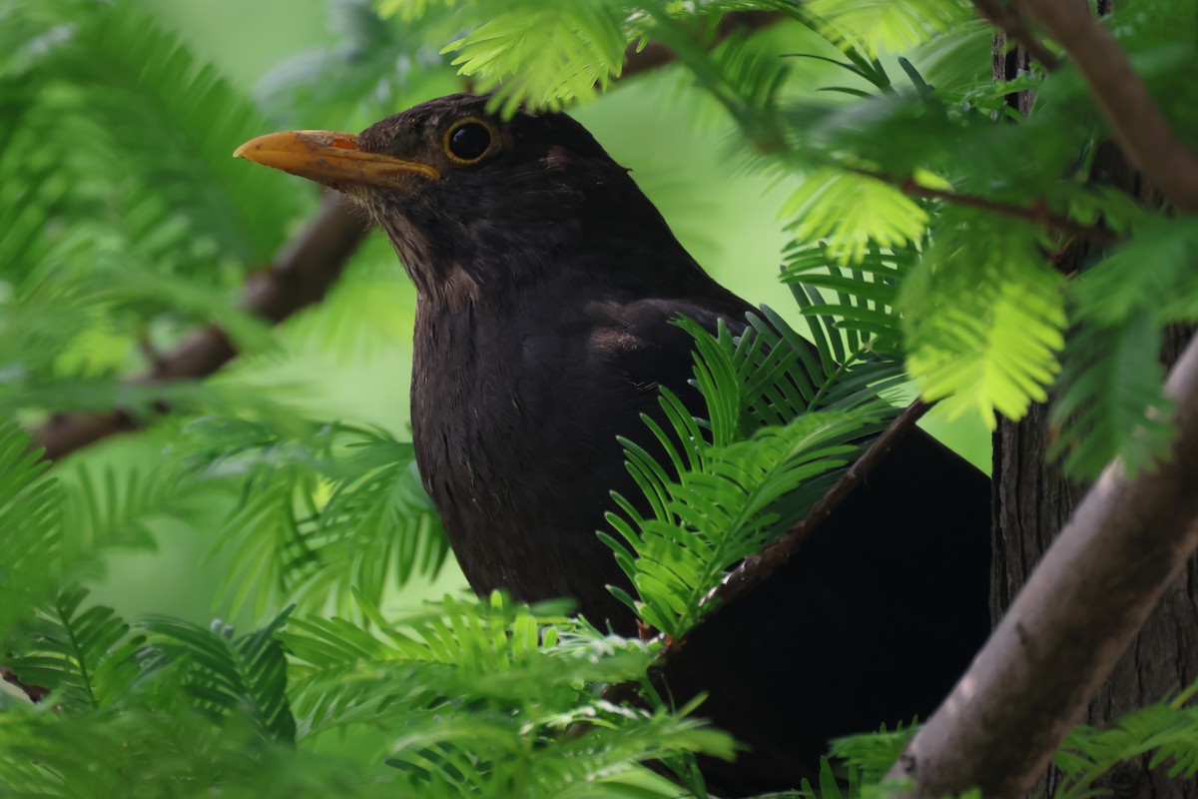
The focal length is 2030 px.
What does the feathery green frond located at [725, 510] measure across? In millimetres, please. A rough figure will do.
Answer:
The feathery green frond located at [725, 510]: about 26 mm.
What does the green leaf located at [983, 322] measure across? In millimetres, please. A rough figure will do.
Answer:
The green leaf located at [983, 322]: about 21 mm.
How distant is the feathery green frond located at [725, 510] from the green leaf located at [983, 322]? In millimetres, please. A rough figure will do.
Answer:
My estimate is 61 mm.
